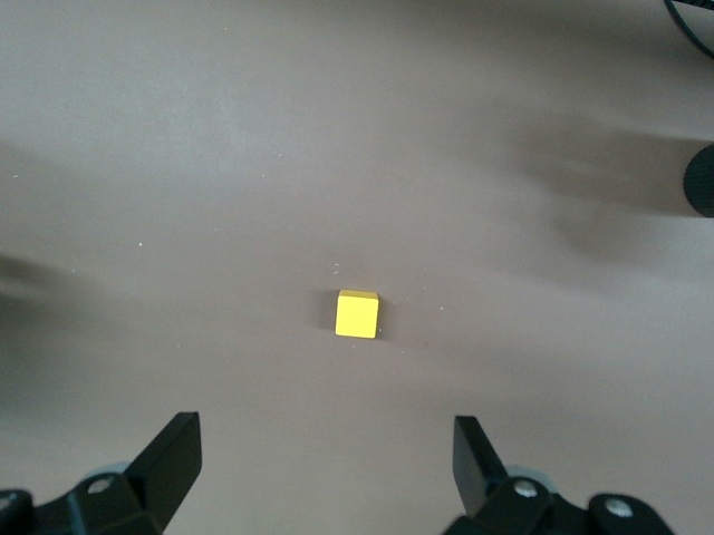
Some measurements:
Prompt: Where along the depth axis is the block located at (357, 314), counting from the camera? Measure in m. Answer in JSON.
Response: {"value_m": 0.534}

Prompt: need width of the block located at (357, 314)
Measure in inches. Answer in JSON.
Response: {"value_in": 2.1}

